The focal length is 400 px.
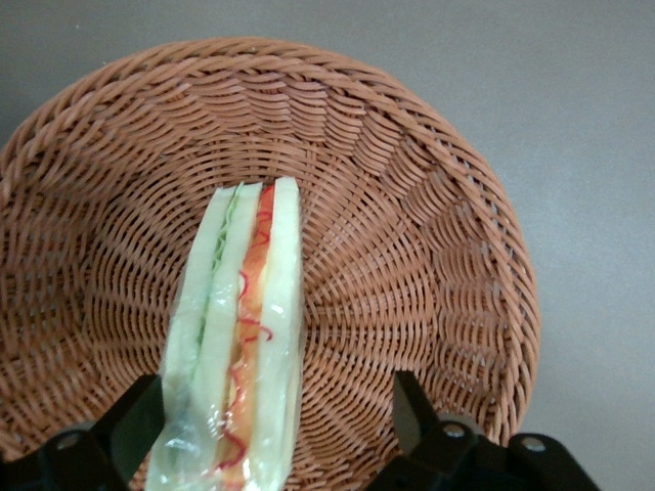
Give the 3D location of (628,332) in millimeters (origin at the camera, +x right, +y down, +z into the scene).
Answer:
(193, 53, 254)

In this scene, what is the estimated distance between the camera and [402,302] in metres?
0.23

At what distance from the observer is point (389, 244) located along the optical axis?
0.23 metres

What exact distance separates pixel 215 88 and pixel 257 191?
0.169ft

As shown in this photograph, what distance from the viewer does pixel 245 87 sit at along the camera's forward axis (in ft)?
0.61

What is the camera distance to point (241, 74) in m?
0.18

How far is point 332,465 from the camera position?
0.26 meters

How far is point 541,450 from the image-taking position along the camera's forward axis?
0.314 ft

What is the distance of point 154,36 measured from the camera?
0.743 ft

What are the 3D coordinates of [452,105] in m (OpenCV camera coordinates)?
(0.072, -0.085, 0.231)

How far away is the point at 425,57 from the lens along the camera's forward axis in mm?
227

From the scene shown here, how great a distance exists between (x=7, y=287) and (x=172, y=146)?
0.11 metres

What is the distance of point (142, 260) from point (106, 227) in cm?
2.7

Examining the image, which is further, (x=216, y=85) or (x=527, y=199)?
(x=527, y=199)

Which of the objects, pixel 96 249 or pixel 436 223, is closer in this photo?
pixel 436 223

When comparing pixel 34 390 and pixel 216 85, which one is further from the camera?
pixel 34 390

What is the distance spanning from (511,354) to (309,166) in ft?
0.47
